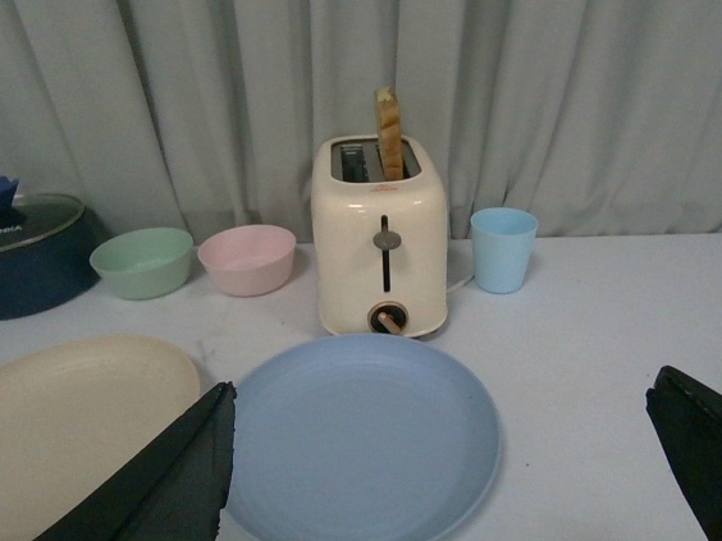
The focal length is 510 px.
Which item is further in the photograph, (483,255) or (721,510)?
(483,255)

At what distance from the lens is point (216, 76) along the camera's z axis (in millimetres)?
570

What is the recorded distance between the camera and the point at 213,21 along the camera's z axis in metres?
0.545

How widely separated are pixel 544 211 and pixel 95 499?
0.681 meters

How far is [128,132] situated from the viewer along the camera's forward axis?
24.37 inches

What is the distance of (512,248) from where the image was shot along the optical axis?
1.820 ft

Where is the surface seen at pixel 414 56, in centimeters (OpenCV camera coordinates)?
(5.9, -23.5, 55.8)

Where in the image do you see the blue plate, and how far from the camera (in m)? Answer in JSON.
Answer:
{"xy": [355, 444], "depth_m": 0.408}

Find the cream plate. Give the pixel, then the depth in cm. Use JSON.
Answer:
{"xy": [60, 431], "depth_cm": 43.8}

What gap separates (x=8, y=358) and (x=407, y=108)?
19.88 inches

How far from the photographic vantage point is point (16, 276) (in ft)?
1.875

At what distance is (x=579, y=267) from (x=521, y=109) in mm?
212

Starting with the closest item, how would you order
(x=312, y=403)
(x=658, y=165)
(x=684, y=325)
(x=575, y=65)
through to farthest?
1. (x=312, y=403)
2. (x=684, y=325)
3. (x=575, y=65)
4. (x=658, y=165)

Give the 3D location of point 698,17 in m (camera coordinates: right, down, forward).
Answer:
(0.368, -0.277, 0.537)

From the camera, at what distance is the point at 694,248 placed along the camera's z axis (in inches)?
26.20

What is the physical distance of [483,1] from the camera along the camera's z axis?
0.548 meters

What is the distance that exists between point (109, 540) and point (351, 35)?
57.8 cm

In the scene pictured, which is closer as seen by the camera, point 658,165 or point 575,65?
point 575,65

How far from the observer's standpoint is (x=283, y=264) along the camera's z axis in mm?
612
